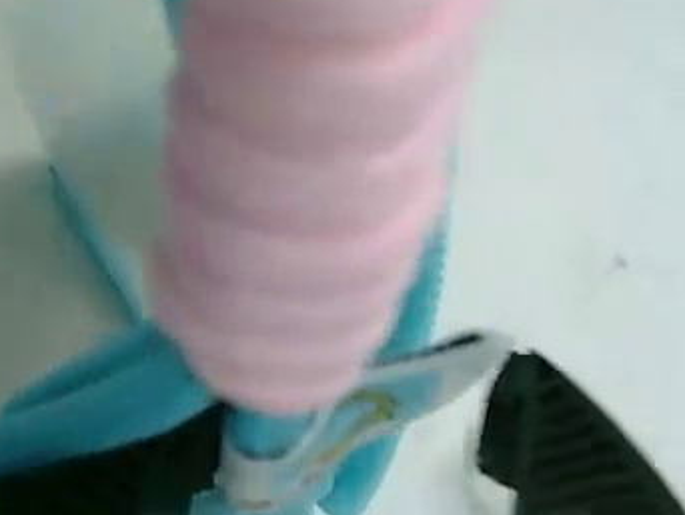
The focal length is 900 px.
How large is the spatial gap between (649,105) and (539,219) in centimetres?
5.8

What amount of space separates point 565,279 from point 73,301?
0.12 meters

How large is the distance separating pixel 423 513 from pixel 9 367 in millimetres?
98

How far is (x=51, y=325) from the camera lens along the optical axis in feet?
0.68

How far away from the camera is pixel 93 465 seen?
101 mm

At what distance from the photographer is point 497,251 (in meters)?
0.23

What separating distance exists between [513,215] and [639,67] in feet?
0.24

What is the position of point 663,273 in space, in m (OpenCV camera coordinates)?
(0.082, 0.004, 0.237)

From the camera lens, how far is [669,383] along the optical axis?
0.721ft

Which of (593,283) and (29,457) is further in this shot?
(593,283)

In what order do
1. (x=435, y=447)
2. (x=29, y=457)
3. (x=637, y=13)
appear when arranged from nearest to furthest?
(x=29, y=457), (x=435, y=447), (x=637, y=13)

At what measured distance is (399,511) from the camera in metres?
0.20

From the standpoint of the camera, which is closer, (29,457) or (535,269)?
(29,457)

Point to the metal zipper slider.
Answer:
(339, 431)

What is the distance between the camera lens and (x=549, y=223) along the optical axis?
24.0 centimetres

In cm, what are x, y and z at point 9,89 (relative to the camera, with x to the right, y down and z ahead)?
(-9.2, -4.6, 24.3)

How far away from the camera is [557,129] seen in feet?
0.85

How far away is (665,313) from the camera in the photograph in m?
0.23
